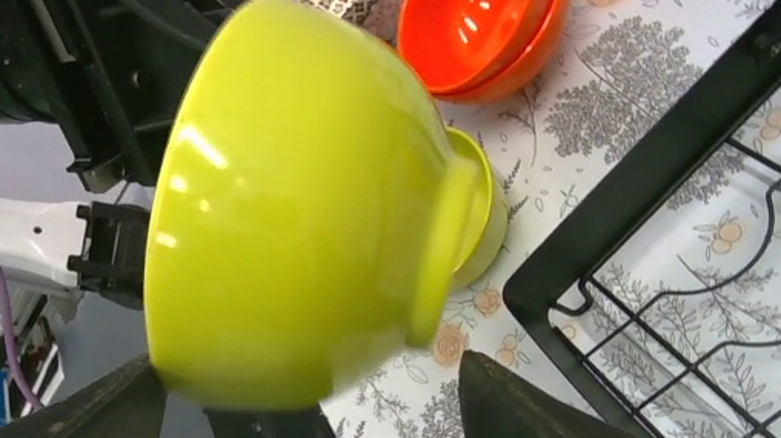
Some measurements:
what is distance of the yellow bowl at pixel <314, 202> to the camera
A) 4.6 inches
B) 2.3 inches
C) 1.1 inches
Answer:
A
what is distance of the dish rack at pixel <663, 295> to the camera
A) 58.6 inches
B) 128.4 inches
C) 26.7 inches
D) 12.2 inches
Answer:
D
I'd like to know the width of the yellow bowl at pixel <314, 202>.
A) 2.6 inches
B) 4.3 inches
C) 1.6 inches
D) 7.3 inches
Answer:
A
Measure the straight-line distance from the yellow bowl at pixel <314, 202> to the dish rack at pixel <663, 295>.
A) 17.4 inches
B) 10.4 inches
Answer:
B
